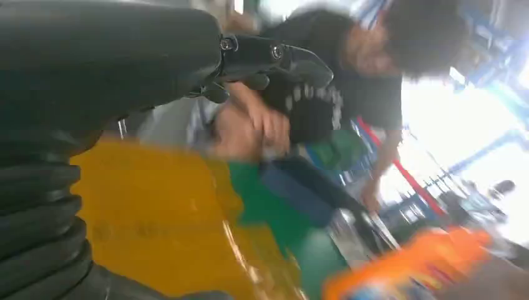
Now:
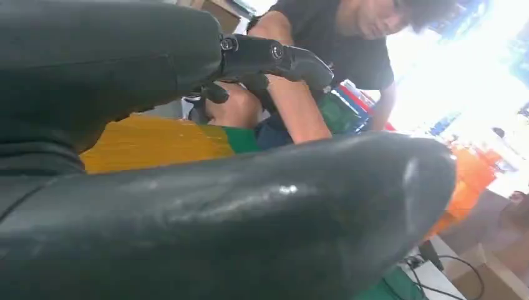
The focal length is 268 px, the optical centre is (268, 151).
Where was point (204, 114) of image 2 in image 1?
[211, 134]
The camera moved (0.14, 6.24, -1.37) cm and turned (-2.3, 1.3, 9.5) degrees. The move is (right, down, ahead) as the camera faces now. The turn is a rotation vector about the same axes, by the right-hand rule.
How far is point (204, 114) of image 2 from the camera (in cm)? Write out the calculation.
In image 1: (211, 134)
Lens distortion: small
With the camera's turn undone = (211, 134) rotated by (2.3, -1.3, -9.5) degrees = (202, 133)
Disparity in y = 133 - 114 = 19 px
Pixels from centre = 133 - 151 = -18 px
Depth = (focal length · move down - pixels from centre · move ahead) / disparity = (268 · 6.24 - (-18) · (-1.37)) / 19 = (1672.32 - 24.66) / 19 = 1647.66 / 19 = 86.7 cm
